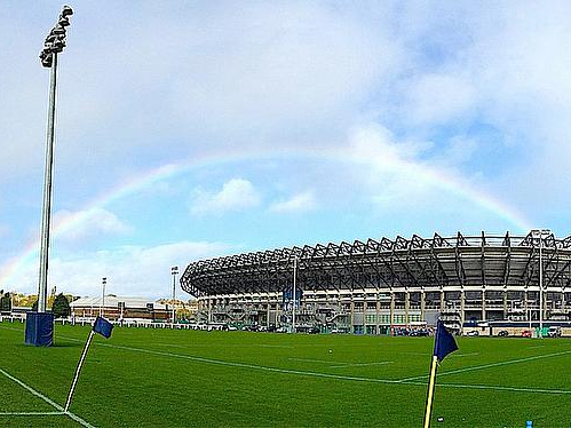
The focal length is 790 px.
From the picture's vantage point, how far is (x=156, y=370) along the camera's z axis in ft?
99.6

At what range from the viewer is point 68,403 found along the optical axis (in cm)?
1774

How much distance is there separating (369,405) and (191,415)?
16.9ft

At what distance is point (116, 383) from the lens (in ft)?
78.0

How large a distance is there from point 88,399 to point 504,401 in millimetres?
11014

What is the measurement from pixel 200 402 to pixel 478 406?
7.07 metres

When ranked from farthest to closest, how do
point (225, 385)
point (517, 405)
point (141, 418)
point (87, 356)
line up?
point (87, 356)
point (225, 385)
point (517, 405)
point (141, 418)

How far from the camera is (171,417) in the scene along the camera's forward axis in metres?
16.9

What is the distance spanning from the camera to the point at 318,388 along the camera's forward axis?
80.3 feet

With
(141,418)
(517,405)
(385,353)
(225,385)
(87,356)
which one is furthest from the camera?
(385,353)

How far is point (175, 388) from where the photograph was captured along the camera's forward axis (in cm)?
2319

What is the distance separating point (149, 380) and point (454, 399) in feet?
32.1

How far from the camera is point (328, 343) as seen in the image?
2715 inches

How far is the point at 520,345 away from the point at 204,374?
5208 cm

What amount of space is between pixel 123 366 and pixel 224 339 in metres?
45.4

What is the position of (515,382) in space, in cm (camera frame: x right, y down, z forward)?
(807, 593, 2802)

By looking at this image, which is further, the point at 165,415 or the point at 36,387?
the point at 36,387

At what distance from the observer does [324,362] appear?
38.5 meters

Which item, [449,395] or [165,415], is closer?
[165,415]

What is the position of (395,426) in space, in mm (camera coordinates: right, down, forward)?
(2304, 4457, 16704)

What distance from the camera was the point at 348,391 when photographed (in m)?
23.6

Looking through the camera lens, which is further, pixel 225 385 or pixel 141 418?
pixel 225 385

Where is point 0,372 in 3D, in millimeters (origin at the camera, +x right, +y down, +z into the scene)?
(-9734, 5417, 26924)
